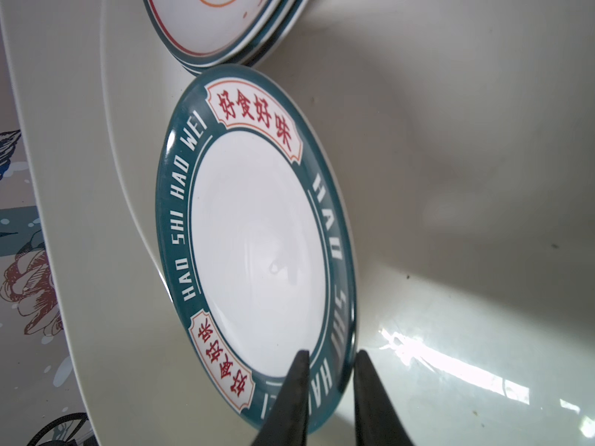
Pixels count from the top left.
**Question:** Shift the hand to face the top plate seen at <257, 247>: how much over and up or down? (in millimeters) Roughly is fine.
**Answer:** 42mm to the left / 6mm up

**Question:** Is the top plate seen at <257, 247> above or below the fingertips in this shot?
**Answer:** above

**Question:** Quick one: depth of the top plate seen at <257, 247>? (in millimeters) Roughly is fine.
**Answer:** approximately 150mm

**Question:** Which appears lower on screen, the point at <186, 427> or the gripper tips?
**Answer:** the point at <186, 427>

